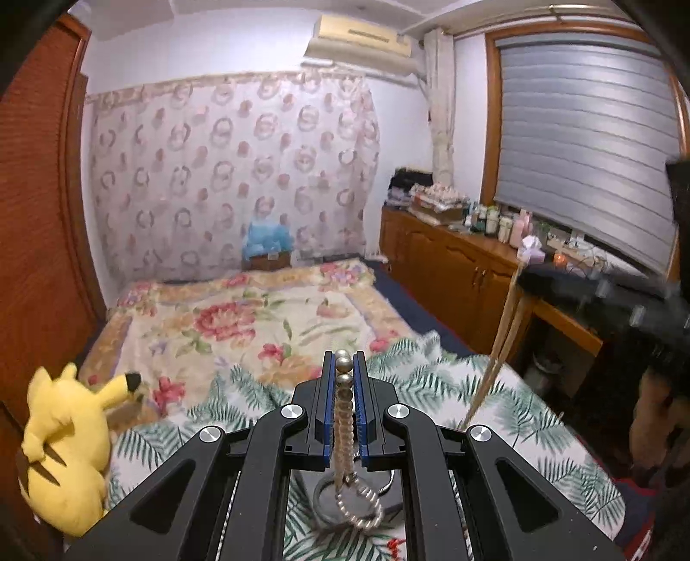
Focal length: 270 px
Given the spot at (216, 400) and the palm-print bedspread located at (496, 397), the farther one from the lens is the spot at (216, 400).
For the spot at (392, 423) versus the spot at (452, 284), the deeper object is the spot at (452, 284).
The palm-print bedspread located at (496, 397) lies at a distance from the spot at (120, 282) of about 2.44 meters.
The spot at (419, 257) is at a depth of 1.87 meters.
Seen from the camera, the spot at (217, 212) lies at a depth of 1.74 meters.
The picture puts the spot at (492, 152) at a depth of 1.50 meters.
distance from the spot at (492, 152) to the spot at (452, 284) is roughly 1.03 meters
